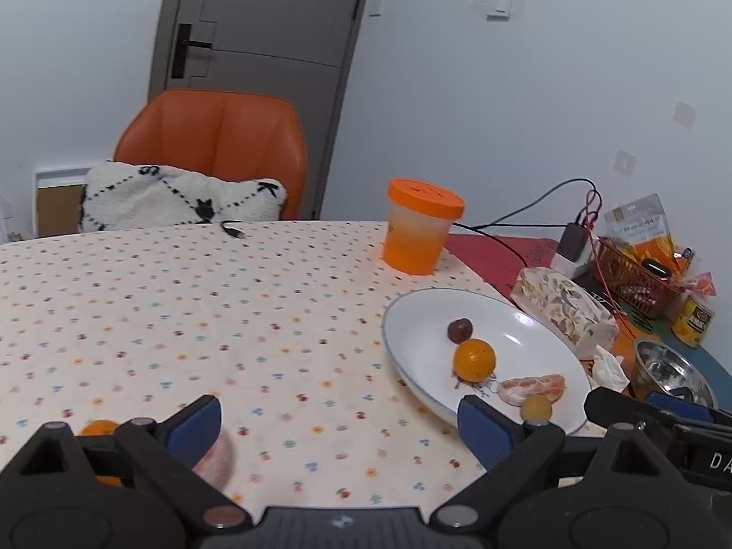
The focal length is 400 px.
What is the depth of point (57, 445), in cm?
7.4
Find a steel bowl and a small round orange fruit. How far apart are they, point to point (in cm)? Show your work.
Steel bowl: at (661, 369), depth ≈ 38.6 cm
Small round orange fruit: at (474, 362), depth ≈ 32.2 cm
Difference across the image ≈ 30.3 cm
Depth difference = 38.6 − 32.2 = 6.4 cm
Straight-line distance = √(difference across the image² + depth difference²) = √(30.3² + 6.4²) = 31.0 cm
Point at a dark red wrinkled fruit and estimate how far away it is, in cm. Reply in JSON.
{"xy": [462, 328], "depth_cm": 37.5}
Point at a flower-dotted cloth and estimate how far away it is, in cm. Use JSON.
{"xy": [120, 326], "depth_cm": 31.2}
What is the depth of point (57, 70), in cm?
103.0
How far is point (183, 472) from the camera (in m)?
0.072
